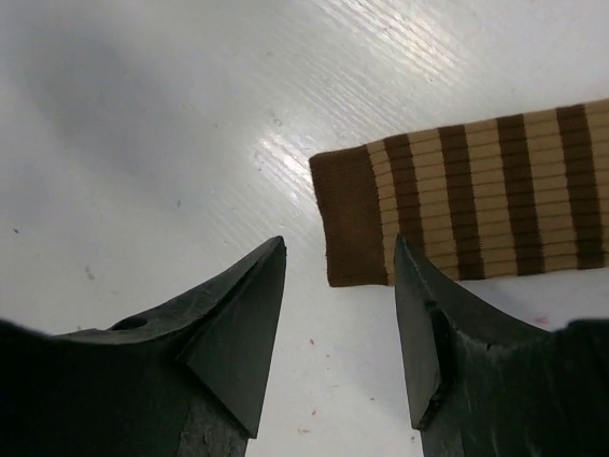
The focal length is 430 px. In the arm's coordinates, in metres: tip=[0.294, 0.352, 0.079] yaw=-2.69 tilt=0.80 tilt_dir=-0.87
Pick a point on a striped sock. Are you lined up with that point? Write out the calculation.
Striped sock: at (517, 194)
Going straight down, the gripper lands at: (376, 220)
Error right in the image ≈ 0.065 m
Error up in the image ≈ 0.014 m
Image right, in the arm's axes = (cos(yaw), sin(yaw)) = (cos(-2.69), sin(-2.69)) = (-0.900, -0.436)
Image up, in the arm's axes = (-sin(yaw), cos(yaw)) = (0.436, -0.900)
Move = error right · image right + error up · image up = 0.065 · (-0.900, -0.436) + 0.014 · (0.436, -0.900) = (-0.052, -0.041) m
Goal = tip + move = (0.294, 0.352) + (-0.052, -0.041) = (0.242, 0.311) m
Distance to move = √((-0.052)² + (-0.041)²) = 0.066 m
Lined up (within 0.02 m)? 0.066 ≥ 0.02, so no
